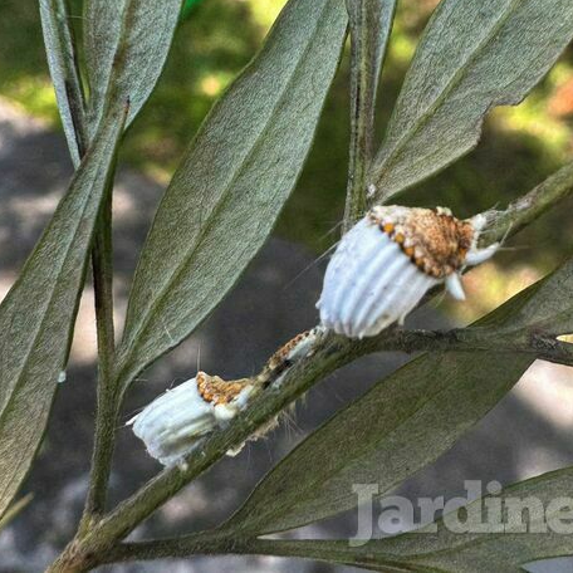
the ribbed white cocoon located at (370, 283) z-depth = 6.5 centimeters
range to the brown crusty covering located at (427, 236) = 6.6 centimeters
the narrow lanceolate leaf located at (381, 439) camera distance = 8.1 centimeters
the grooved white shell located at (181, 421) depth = 7.5 centimeters
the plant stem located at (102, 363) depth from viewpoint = 7.7 centimeters
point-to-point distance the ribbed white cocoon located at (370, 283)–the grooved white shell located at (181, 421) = 1.7 centimeters
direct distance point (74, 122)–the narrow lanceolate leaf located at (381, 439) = 2.7 centimeters
